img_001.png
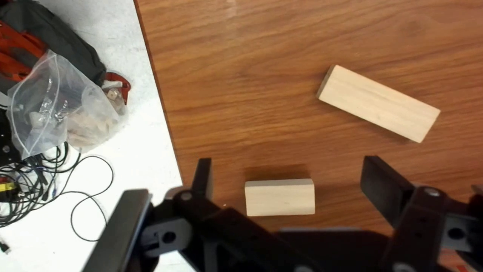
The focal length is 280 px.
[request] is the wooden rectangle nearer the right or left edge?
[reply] Right.
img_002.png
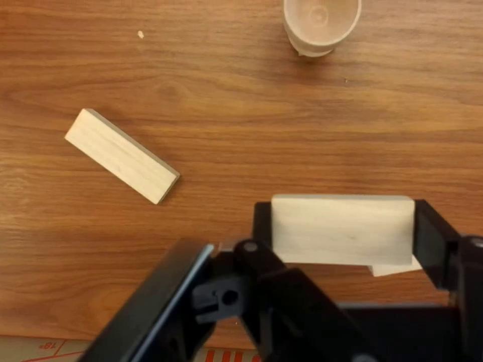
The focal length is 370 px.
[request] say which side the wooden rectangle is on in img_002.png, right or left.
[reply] Left.
